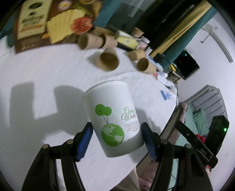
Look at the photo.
Would a ruler show the white paper cup seen at (113, 117) as wider than 10 centimetres? (Y/N) -> N
Work out how far the white paper cup seen at (113, 117) is from the camera's viewpoint. -> 9.4 centimetres
